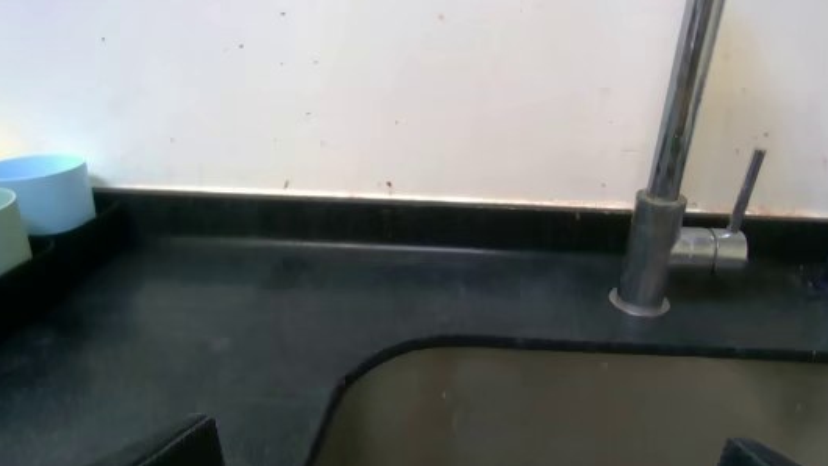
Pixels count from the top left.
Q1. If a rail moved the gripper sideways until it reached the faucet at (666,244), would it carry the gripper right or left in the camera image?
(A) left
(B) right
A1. (B)

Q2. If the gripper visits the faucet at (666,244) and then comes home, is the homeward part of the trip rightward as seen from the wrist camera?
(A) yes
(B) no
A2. (B)

